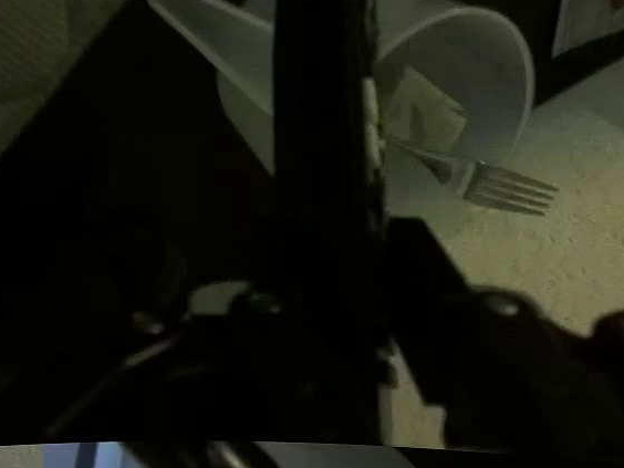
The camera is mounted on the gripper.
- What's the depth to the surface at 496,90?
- 15.6 inches
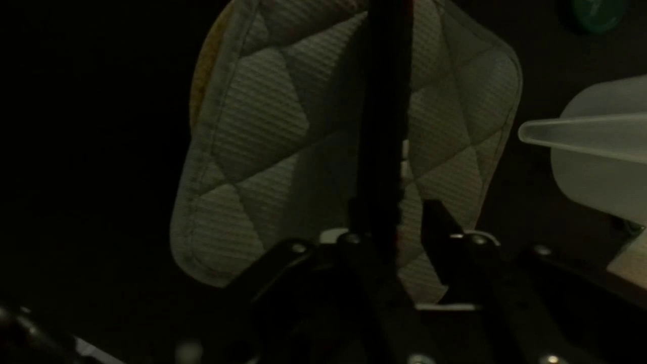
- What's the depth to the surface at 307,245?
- 4.7 inches
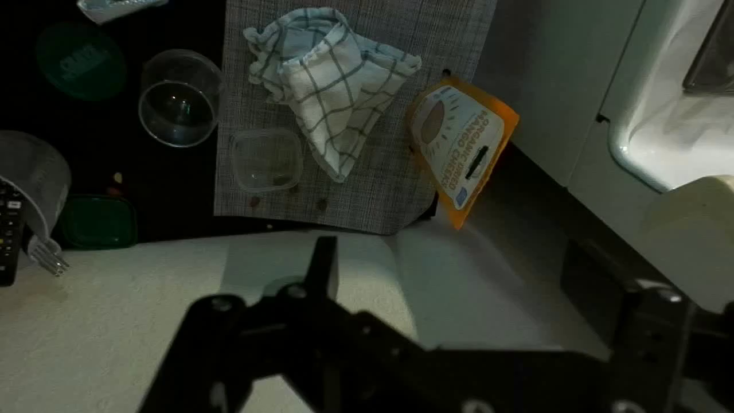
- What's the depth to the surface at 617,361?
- 3.2 inches
